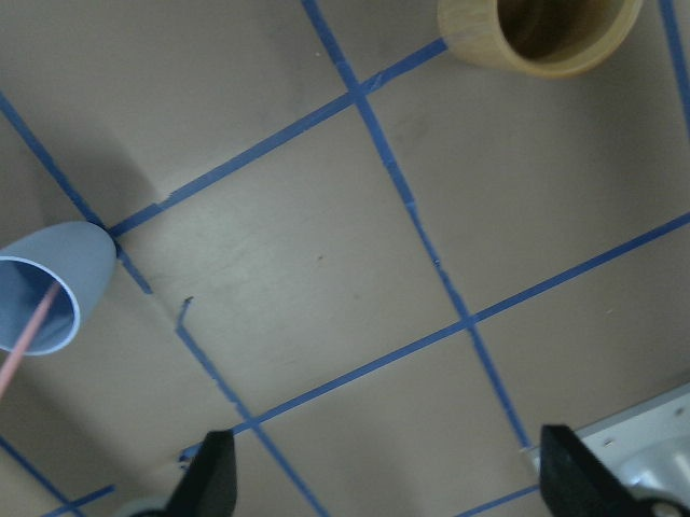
Question: Along the approach axis only, how far from the fingertips to the pink chopstick?
Answer: 18.4 centimeters

Question: How should I move, left or right, to get my gripper in line with the pink chopstick?
Answer: Left

